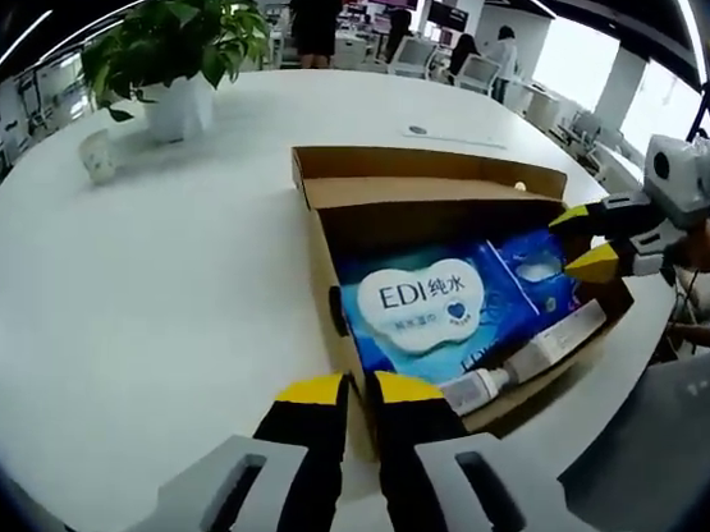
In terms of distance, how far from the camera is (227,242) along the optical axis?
10.43 inches

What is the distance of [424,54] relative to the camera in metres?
1.98

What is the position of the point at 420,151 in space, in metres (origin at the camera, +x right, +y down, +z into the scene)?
(0.088, -0.154, 0.335)

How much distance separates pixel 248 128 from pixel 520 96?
15.978ft

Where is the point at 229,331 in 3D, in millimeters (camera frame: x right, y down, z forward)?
(-106, 56, 208)

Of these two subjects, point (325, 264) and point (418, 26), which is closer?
point (325, 264)

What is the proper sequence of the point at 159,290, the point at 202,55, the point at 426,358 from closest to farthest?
the point at 426,358
the point at 159,290
the point at 202,55

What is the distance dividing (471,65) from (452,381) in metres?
3.17

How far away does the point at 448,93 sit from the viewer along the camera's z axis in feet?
2.67

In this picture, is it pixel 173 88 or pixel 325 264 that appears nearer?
pixel 325 264

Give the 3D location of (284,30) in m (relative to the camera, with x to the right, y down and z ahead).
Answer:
(-0.750, -2.417, 1.927)

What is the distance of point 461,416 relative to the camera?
0.504 ft

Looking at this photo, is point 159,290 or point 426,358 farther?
point 159,290

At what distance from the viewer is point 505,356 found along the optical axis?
0.19 meters

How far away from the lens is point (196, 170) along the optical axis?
1.113 ft

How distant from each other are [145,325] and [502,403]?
1.003 feet

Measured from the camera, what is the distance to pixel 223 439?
0.15 m

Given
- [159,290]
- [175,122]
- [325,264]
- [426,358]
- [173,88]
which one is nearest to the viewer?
[325,264]

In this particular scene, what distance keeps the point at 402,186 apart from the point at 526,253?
0.493ft

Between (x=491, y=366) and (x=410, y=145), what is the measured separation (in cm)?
40.3

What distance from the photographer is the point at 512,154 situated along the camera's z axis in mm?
534

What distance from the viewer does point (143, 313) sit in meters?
0.20

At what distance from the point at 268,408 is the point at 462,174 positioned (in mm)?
383
